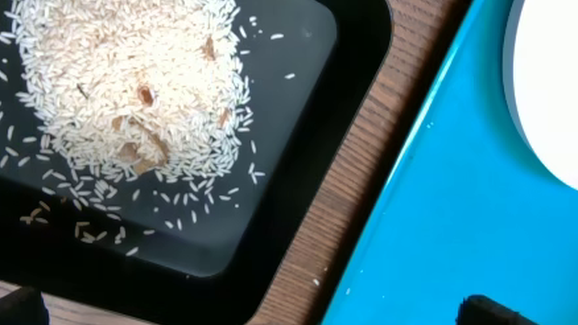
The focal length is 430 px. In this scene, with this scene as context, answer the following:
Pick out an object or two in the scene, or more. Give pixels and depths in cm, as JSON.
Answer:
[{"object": "loose rice", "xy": [127, 78], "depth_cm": 20.2}]

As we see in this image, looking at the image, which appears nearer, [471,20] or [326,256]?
[471,20]

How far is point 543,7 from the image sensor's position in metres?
0.247

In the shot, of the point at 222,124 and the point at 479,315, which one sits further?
the point at 222,124

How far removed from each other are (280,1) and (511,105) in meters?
0.145

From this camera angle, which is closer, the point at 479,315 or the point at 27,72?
the point at 479,315

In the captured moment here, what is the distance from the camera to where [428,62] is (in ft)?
0.815

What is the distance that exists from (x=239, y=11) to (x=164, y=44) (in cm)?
4.1

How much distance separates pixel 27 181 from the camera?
20.5 centimetres

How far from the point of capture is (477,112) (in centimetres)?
26.3

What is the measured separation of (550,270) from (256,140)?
0.765ft

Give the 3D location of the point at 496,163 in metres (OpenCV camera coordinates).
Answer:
(0.128, 0.000, 0.276)

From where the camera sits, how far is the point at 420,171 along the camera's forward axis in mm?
264

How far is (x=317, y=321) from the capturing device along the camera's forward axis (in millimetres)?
278

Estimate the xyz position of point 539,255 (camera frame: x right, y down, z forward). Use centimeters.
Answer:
(17.0, 6.4, 30.7)

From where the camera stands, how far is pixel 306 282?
0.267 meters

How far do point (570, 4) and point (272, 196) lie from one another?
19.9 centimetres

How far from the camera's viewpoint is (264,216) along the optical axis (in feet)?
0.784
